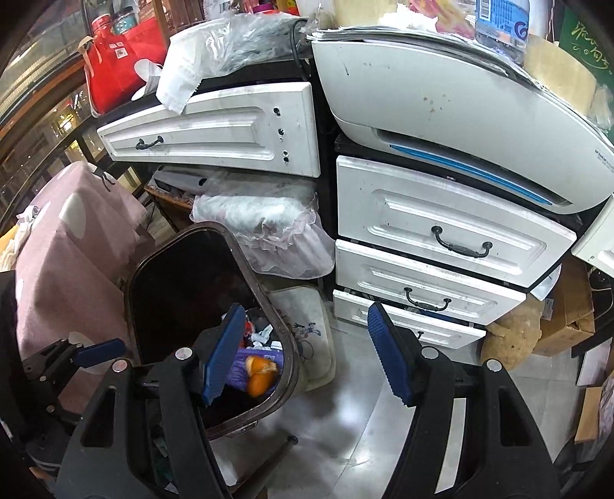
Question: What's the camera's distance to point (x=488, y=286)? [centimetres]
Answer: 35.5

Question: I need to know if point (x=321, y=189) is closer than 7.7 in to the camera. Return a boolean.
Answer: False

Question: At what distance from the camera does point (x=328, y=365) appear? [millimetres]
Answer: 512

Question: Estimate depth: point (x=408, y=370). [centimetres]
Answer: 6.8

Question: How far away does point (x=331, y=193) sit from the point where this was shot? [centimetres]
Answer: 38.3

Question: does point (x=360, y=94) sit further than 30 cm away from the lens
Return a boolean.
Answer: False

